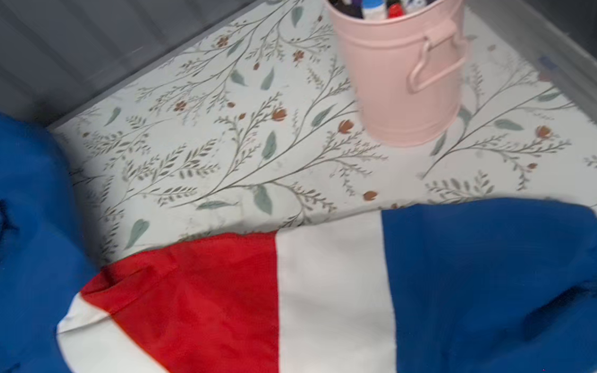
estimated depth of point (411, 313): 0.228 metres.
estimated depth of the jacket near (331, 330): 0.253 metres.
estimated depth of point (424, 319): 0.221 metres.
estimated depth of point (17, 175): 0.383 metres.
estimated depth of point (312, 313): 0.262 metres.
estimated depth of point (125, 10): 0.476 metres.
